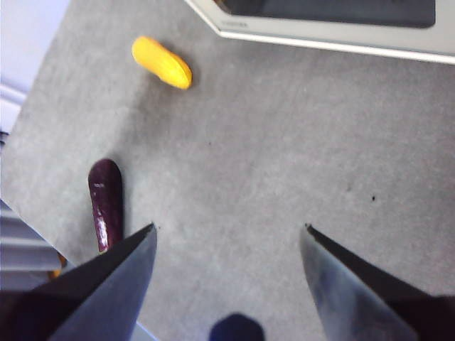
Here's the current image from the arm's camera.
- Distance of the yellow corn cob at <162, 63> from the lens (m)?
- 0.460 metres or so.
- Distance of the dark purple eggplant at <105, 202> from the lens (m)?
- 0.457 metres or so.
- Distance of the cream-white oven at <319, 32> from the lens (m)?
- 0.328 metres or so.
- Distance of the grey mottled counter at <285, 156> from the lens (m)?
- 0.367 metres or so.
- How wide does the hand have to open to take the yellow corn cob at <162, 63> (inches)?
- Roughly 1.6 inches.
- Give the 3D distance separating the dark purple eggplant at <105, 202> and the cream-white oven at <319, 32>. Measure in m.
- It's about 0.352 metres.
